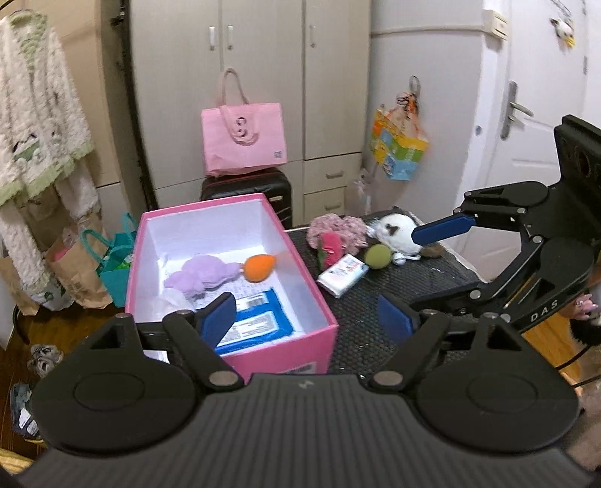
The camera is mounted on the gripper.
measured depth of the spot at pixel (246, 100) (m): 1.040
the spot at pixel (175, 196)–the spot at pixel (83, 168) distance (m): 0.463
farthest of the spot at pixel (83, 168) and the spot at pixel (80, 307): spot at pixel (80, 307)
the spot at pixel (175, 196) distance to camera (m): 1.125
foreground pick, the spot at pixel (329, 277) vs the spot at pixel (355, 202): spot at pixel (329, 277)
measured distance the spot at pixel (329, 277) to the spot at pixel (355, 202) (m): 1.095
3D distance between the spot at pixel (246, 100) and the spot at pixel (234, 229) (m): 0.783
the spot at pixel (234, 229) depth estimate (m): 0.476
